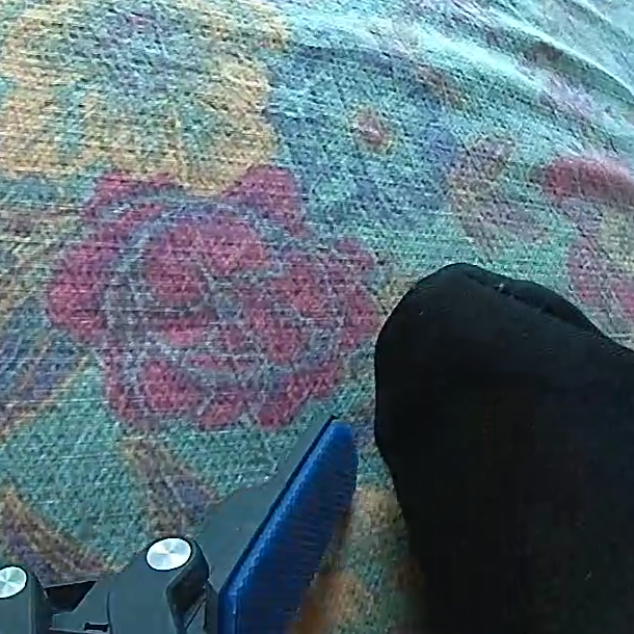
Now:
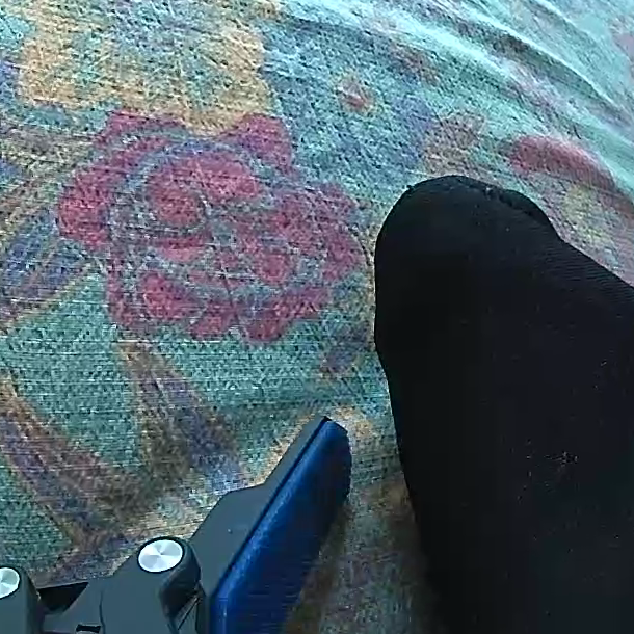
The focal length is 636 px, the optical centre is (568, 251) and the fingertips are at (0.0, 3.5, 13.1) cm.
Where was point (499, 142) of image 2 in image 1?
[530, 169]
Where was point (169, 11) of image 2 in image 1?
[162, 50]
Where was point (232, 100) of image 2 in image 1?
[234, 151]
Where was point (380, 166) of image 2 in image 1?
[401, 211]
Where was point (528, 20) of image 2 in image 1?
[562, 20]
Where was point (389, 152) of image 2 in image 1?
[410, 193]
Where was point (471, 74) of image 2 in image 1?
[500, 91]
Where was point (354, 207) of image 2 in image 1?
[373, 262]
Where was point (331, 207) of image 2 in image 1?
[346, 266]
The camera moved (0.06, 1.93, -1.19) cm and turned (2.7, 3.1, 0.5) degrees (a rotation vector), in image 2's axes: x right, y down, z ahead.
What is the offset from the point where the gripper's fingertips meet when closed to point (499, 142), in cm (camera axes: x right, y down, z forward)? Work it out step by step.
Match in image 1: (530, 169)
Lens distortion: small
Without the rotation = (530, 169) rotated by (-2.7, -3.1, -0.5) degrees = (495, 199)
Shift in y = 199 − 142 = 57 px
Pixels from centre = 199 − 251 = -52 px
Depth = (focal length × move down − pixels from centre × move ahead) ÷ shift = (636 × 1.93 − (-52) × (-1.19)) ÷ 57 = (1227.48 − 61.88) ÷ 57 = 1165.6 ÷ 57 = 20.4 cm
Right of the camera = (x − centre x) × depth ÷ focal length = (499 − 568) × 20.4 ÷ 636 = -2.2 cm
Down from the camera = (y − centre y) × depth ÷ focal length = (142 − 251) × 20.4 ÷ 636 = -3.5 cm
Offset = (right, down, depth) − fingertips = (-2.2, -3.5, 20.4) − (0.0, 3.5, 13.1) = (-2.2, -7.0, 7.3) cm
Would the fingertips close on that exact spot? no
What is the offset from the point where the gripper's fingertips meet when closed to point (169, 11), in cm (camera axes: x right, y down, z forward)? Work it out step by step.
Match in image 1: (162, 50)
Lens distortion: too large to triangulate
Depth by eye ≈ 12.0 cm
Right of the camera ≈ -9.4 cm
Down from the camera ≈ -5.6 cm
Offset = (right, down, depth) − fingertips = (-9.4, -5.6, 12.0) − (0.0, 3.5, 13.1) = (-9.4, -9.1, -1.1) cm
Would the fingertips close on that exact spot? no
